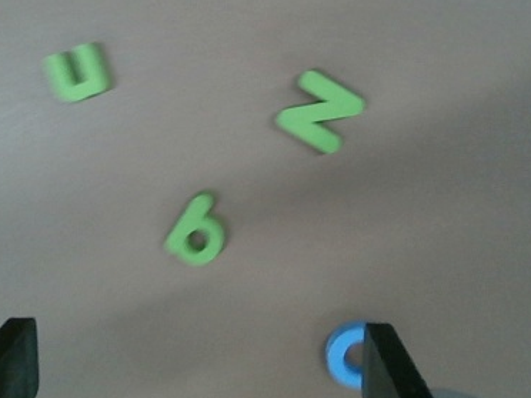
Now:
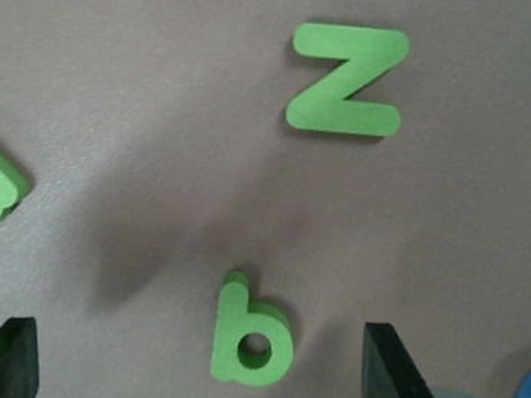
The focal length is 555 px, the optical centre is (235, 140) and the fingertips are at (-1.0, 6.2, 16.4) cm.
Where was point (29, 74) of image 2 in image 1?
[139, 20]
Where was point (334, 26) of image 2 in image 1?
[327, 80]
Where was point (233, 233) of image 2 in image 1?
[214, 170]
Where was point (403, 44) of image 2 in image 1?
[359, 107]
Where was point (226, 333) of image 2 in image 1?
[183, 226]
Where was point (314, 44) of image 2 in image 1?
[311, 84]
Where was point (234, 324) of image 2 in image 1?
[191, 222]
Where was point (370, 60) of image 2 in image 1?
[338, 107]
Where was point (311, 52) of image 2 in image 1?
[307, 88]
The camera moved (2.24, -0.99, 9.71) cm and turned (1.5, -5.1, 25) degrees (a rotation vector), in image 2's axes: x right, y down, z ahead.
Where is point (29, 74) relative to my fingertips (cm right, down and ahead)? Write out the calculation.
In image 1: (139, 20)
Lens distortion: small
With the camera's turn undone = (139, 20) rotated by (-1.5, 5.1, -25) degrees = (150, 77)
Disparity in x = 150 - 29 = 121 px
Pixels from centre = 150 - 235 = -85 px
Depth = (focal length * move right - pixels from centre * move ahead) / disparity = (555 * 2.24 - (-85) * 9.71) / 121 = (1243.2 - (-825.35)) / 121 = 2068.55 / 121 = 17.1 cm
Right of the camera = (x - centre x) * depth / focal length = (29 - 235) * 17.1 / 555 = -6.3 cm
Down from the camera = (y - centre y) * depth / focal length = (74 - 140) * 17.1 / 555 = -2.0 cm
Offset = (right, down, depth) - fingertips = (-6.3, -2.0, 17.1) - (-1.0, 6.2, 16.4) = (-5.3, -8.2, 0.7) cm
Between the fingers? no
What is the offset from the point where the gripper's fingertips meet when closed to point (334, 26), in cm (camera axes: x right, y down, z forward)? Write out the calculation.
In image 1: (327, 80)
Lens distortion: small
With the camera's turn undone = (327, 80) rotated by (-1.5, 5.1, -25) degrees = (345, 49)
Disparity in y = 49 - 26 = 23 px
Pixels from centre = 49 - 140 = -91 px
Depth = (focal length * move down - pixels from centre * move ahead) / disparity = (555 * (-0.99) - (-91) * 9.71) / 23 = (-549.45 - (-883.61)) / 23 = 334.16 / 23 = 14.5 cm
Right of the camera = (x - centre x) * depth / focal length = (334 - 235) * 14.5 / 555 = 2.6 cm
Down from the camera = (y - centre y) * depth / focal length = (26 - 140) * 14.5 / 555 = -3.0 cm
Offset = (right, down, depth) - fingertips = (2.6, -3.0, 14.5) - (-1.0, 6.2, 16.4) = (3.6, -9.2, -1.9) cm
Between the fingers? no
